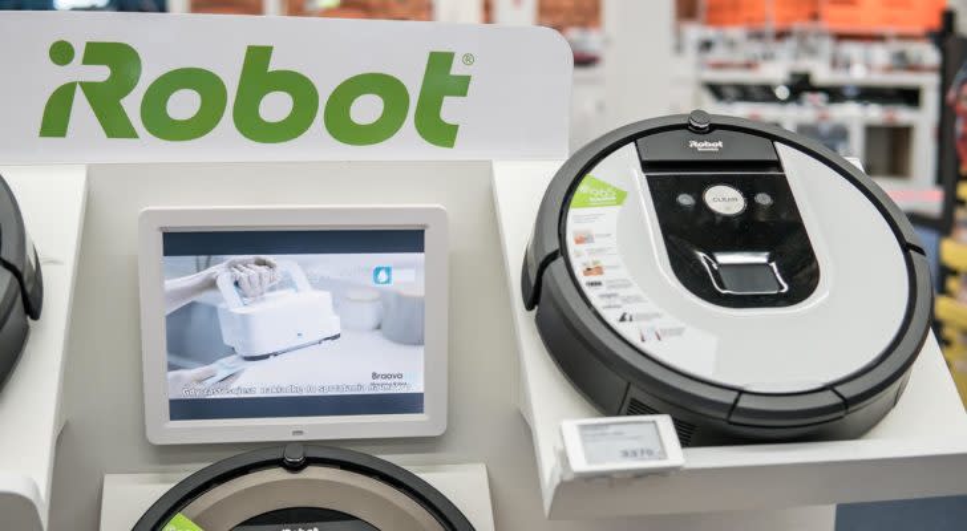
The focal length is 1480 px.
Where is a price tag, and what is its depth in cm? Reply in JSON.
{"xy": [622, 446], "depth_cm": 119.4}
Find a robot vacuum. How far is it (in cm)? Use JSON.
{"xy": [725, 282], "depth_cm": 131.5}
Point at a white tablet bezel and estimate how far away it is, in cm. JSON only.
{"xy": [292, 222], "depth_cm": 138.9}
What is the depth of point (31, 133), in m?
1.44
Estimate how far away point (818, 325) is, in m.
1.28
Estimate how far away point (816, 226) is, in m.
1.36
